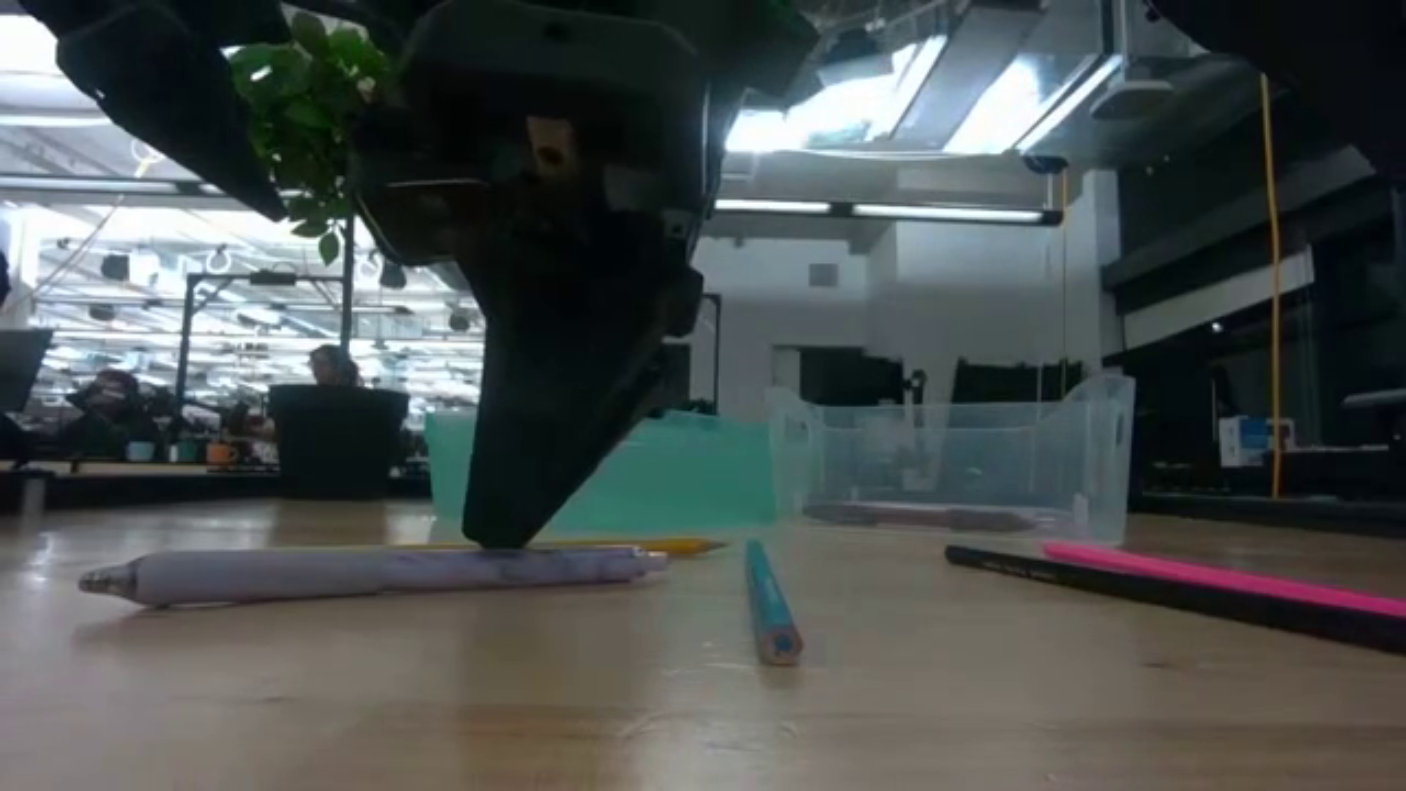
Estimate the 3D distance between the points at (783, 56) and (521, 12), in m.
0.097
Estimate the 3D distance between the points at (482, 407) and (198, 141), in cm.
34.2
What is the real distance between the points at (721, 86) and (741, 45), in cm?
2.2
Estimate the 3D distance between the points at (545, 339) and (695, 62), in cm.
10.7
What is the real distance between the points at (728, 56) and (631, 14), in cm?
3.5
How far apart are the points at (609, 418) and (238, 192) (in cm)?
33.2
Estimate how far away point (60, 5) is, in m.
0.374
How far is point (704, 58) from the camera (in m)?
0.235
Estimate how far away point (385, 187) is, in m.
0.212
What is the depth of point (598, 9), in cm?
27.5
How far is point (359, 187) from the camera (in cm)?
21.1
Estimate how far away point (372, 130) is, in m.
0.202
